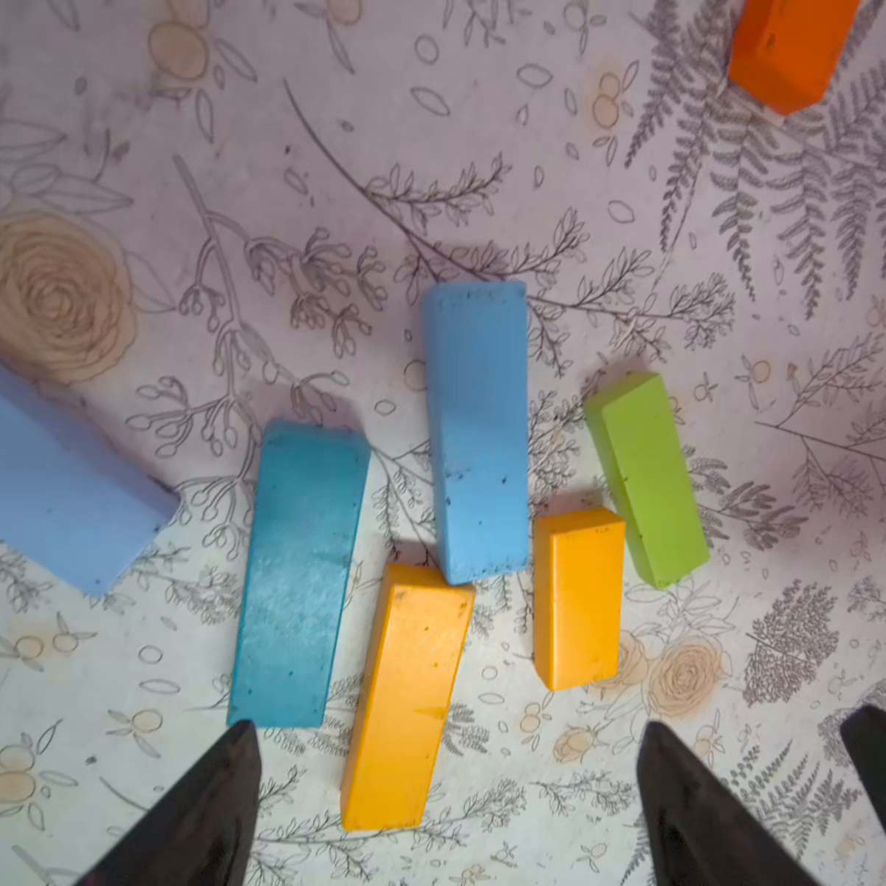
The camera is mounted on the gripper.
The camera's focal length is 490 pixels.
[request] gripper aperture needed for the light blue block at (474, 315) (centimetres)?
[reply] Close to 3.0 centimetres.
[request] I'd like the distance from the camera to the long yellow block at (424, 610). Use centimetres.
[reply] Roughly 15.9 centimetres from the viewpoint.
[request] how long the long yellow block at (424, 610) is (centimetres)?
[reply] Somewhere around 9.1 centimetres.
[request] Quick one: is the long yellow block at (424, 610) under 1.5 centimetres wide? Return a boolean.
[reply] false
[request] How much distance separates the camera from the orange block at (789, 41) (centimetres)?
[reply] Estimated at 14.4 centimetres.
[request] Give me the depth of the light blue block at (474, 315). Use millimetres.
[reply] Estimated at 139 millimetres.
